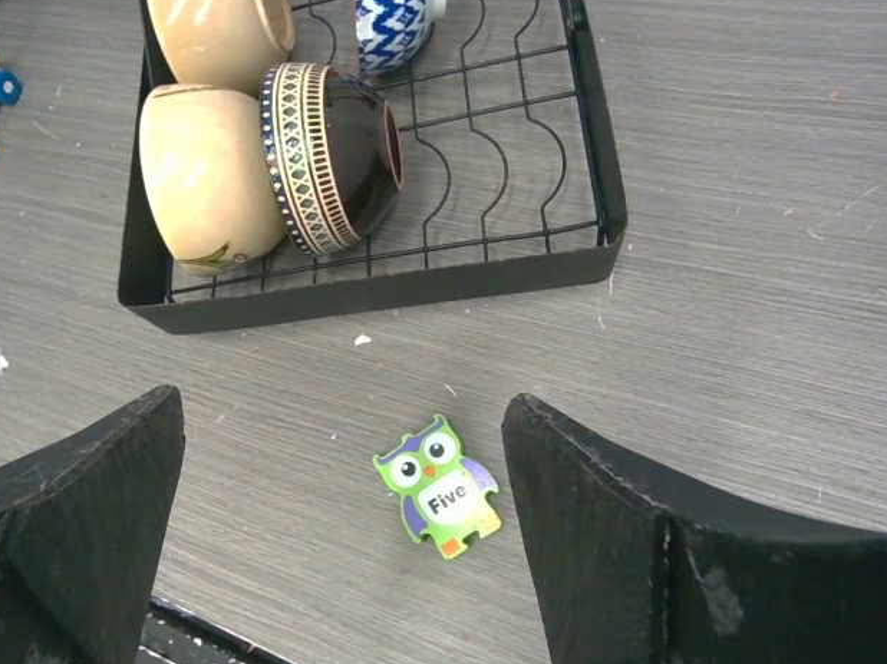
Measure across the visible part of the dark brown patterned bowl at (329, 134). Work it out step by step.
True span ≈ 9.7 cm
Edges: (313, 65), (355, 242)
Apparent span = √((355 − 313)² + (242 − 65)²) = 182 px
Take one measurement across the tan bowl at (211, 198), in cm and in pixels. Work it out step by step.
True span ≈ 10.4 cm
Edges: (189, 85), (227, 270)
Apparent span = √((227 − 189)² + (270 − 85)²) = 189 px
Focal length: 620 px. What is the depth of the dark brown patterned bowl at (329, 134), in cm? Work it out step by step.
Distance from the camera = focal length × true span / apparent span = 620 × 9.7 / 182 = 33.0 cm
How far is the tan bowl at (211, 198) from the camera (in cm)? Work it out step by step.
Distance from the camera = focal length × true span / apparent span = 620 × 10.4 / 189 = 34.1 cm
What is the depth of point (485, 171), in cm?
38.8
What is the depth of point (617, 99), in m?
0.40
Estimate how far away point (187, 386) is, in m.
0.42
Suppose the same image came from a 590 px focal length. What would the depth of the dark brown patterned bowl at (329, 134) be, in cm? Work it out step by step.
Distance from the camera = focal length × true span / apparent span = 590 × 9.7 / 182 = 31.4 cm
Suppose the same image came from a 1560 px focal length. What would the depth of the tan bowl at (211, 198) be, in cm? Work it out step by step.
Distance from the camera = focal length × true span / apparent span = 1560 × 10.4 / 189 = 85.8 cm
